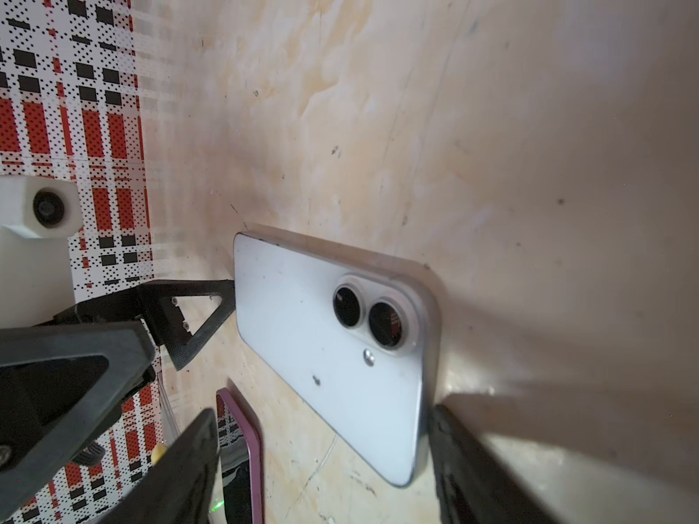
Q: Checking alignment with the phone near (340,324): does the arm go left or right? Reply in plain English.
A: Horizontally, the phone near (340,324) is offset from the gripper to the right.
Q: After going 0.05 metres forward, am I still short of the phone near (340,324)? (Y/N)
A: N
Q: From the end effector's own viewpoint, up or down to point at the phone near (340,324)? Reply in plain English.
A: To aim directly at the phone near (340,324), the end effector must shift, in its own camera frame, up.
